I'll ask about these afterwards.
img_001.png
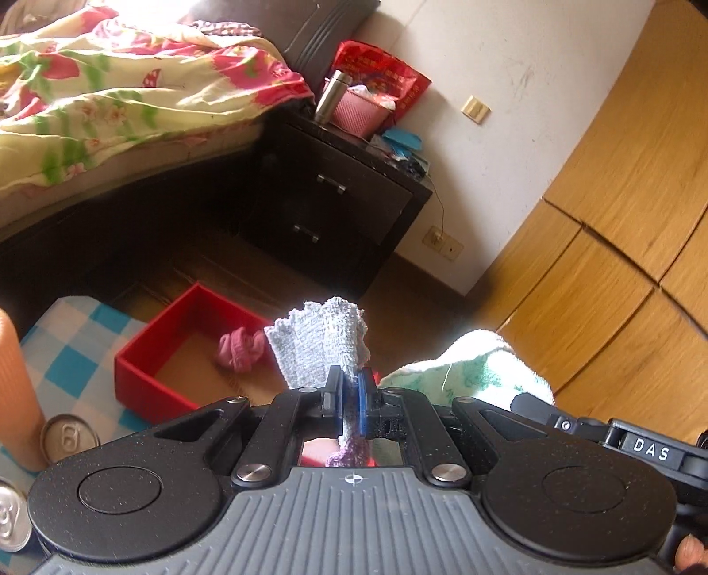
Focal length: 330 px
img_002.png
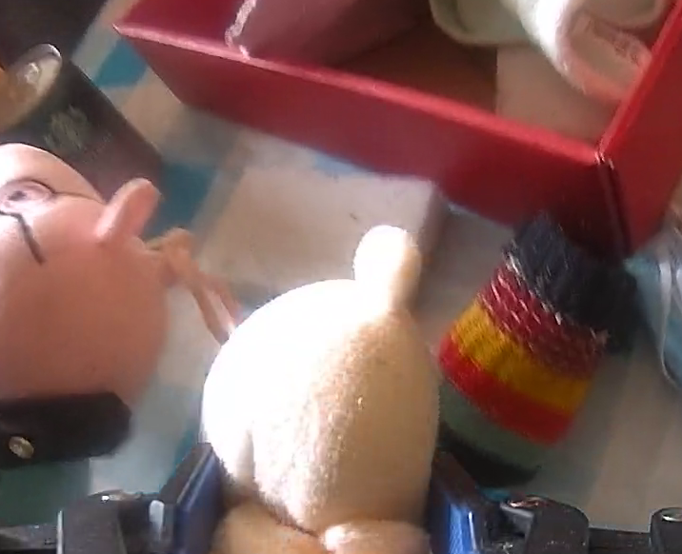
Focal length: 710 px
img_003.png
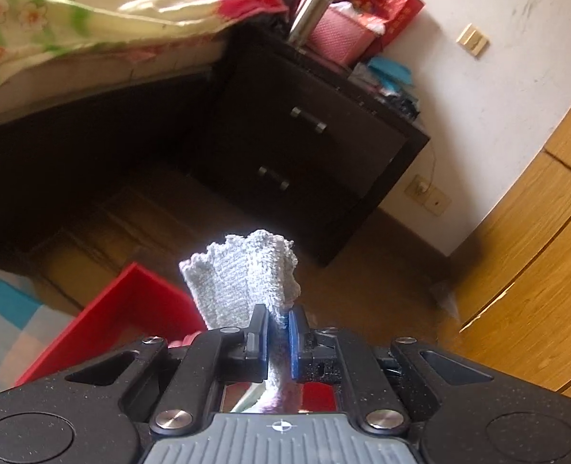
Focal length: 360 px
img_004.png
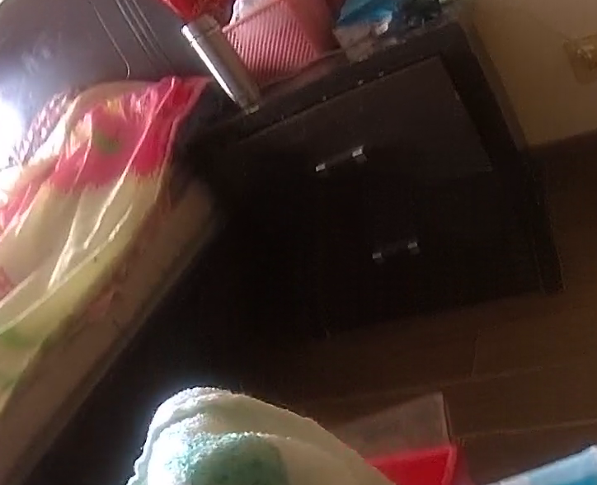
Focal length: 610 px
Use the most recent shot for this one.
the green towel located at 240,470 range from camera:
0.119 meters.
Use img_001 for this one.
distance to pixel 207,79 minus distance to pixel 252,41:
-0.159 meters.
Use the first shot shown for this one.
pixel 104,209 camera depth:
0.438 meters.
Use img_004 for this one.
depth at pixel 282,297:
1.183 meters.
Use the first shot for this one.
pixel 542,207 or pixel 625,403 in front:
Pixel 625,403.
